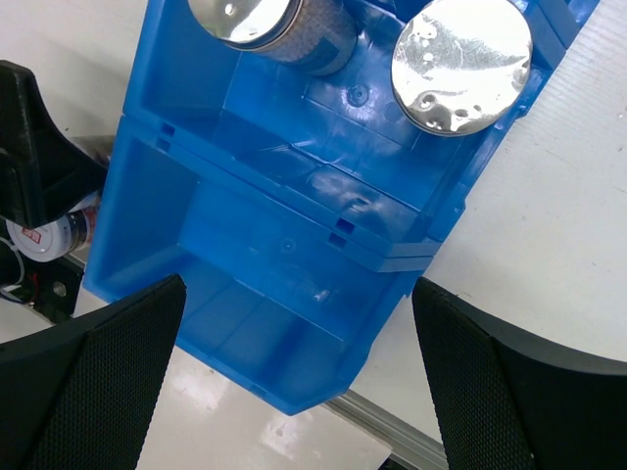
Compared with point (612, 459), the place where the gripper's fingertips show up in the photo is higher.
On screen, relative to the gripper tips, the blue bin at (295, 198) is higher.
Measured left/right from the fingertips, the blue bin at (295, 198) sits 0.6 centimeters to the left.
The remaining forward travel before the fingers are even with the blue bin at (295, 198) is 9.3 centimeters.
